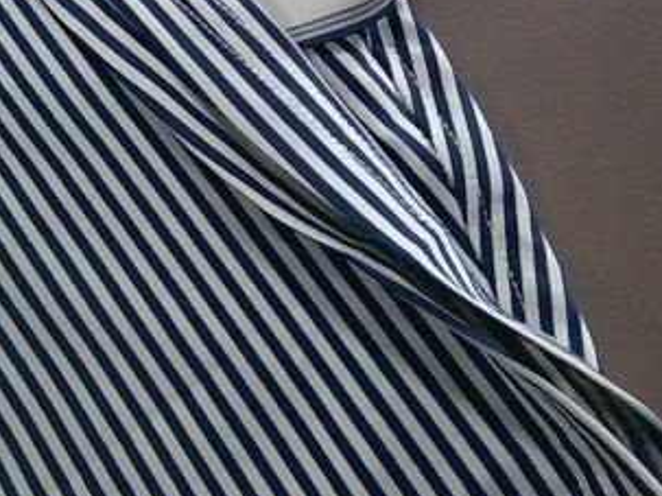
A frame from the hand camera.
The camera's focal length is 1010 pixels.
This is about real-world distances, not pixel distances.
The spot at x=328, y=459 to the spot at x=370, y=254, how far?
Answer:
50 mm
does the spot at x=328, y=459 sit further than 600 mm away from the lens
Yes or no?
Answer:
no
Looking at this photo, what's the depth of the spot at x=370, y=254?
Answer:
243 mm
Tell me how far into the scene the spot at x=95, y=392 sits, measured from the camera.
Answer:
249 mm
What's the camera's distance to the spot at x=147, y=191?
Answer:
257 mm
